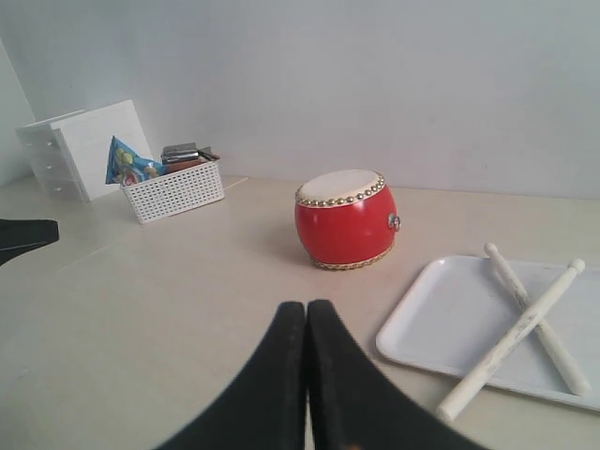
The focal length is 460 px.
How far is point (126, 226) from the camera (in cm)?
102.1
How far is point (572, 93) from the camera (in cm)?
59.8
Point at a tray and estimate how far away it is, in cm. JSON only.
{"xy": [442, 319], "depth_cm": 47.5}
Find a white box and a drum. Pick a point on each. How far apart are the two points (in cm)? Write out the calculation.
White box: pixel (89, 146), depth ≈ 132.1 cm
Drum: pixel (345, 220), depth ≈ 57.6 cm
Difference across the image ≈ 67.8 cm
Depth difference = 132.1 − 57.6 = 74.5 cm
Distance = √(difference across the image² + depth difference²) = √(67.8² + 74.5²) = 100.7 cm
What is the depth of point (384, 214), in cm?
59.1
